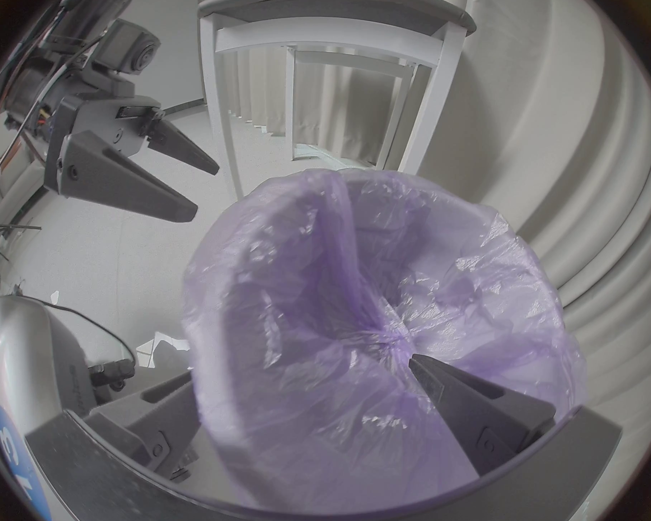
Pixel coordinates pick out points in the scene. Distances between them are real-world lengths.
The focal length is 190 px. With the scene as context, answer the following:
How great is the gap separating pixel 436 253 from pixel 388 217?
0.06 meters

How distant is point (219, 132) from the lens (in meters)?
0.27

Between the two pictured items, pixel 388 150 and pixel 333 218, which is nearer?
pixel 333 218

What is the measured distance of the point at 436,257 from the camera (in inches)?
6.59

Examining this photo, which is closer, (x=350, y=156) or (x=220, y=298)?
(x=220, y=298)

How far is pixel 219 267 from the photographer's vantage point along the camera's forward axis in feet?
0.25

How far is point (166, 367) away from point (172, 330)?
0.215 feet

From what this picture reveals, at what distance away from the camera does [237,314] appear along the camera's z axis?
70 millimetres

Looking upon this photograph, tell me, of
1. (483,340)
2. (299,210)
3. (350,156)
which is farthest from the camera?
(350,156)

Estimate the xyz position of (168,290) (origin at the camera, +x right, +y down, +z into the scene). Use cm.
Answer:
(-30.9, 5.6, 29.3)

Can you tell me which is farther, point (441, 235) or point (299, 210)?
point (441, 235)

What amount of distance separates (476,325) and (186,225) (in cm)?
58.8

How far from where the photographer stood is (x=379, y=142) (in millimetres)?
581

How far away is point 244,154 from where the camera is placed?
0.68 m

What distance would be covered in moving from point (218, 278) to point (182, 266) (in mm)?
368

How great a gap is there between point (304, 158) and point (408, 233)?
648 millimetres

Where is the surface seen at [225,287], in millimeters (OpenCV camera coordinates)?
(-42, 11, 71)

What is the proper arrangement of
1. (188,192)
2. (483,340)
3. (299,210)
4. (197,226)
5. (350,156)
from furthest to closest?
(350,156) → (188,192) → (197,226) → (483,340) → (299,210)

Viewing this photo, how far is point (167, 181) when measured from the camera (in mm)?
549

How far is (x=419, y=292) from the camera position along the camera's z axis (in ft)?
0.62

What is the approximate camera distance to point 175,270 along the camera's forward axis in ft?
1.06

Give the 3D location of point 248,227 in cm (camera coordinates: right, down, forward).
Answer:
(-3.6, -1.6, 8.2)
